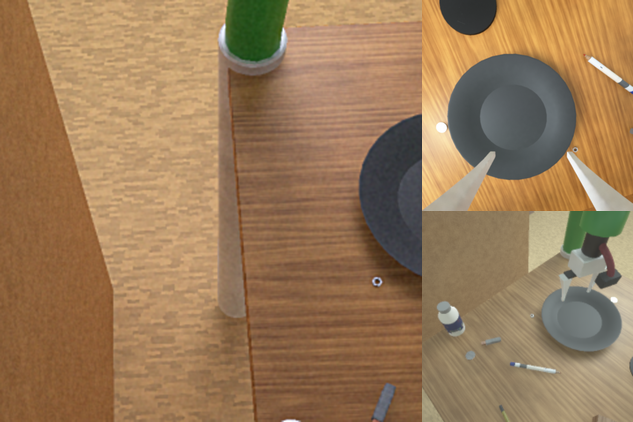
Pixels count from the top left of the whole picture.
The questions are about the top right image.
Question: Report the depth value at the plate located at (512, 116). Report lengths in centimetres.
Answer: 20 centimetres

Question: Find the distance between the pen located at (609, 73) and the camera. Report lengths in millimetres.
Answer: 192 millimetres

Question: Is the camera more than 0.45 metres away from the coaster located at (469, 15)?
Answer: No

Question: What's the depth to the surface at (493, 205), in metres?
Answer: 0.23 metres

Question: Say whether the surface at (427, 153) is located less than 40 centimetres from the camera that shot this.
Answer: Yes

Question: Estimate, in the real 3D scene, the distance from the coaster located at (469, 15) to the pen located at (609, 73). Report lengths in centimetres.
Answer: 28 centimetres

